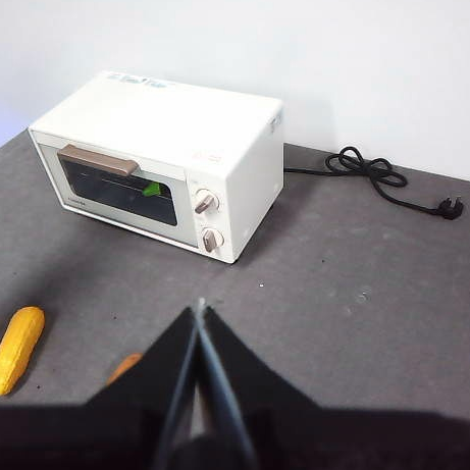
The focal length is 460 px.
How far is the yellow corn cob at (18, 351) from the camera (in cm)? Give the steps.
Real span ≈ 4.3 cm
Edges: (0, 344), (29, 356)
Apparent span = √((29 - 0)² + (356 - 344)²) = 31 px
Depth = focal length · real span / apparent span = 460 · 4.3 / 31 = 63.8 cm
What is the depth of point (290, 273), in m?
0.724
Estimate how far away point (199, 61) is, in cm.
92.1
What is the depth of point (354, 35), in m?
0.749
